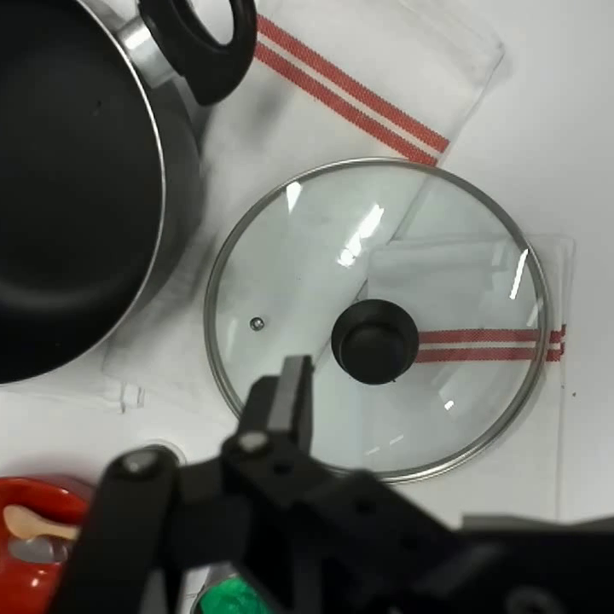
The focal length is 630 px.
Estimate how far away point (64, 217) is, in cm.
44.7
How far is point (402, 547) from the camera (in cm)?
8.4
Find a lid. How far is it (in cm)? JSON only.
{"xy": [375, 341], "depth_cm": 40.6}
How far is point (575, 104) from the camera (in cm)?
42.0
